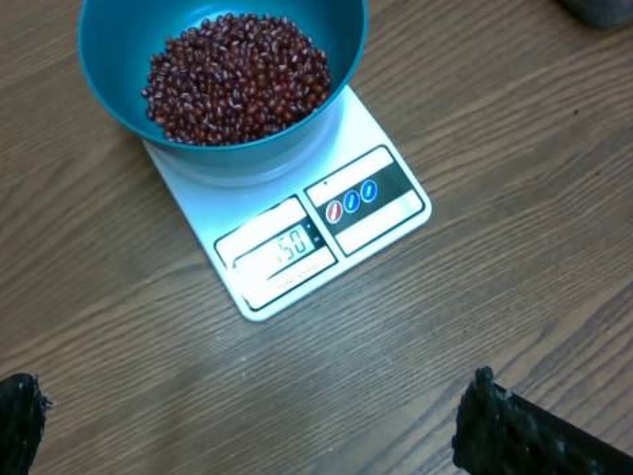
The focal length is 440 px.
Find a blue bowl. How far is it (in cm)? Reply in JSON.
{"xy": [125, 29], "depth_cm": 28.9}
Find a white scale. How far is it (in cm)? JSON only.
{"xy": [290, 222], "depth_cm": 30.6}
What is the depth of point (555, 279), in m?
0.303
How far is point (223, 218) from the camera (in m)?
0.308
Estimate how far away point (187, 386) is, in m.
0.302
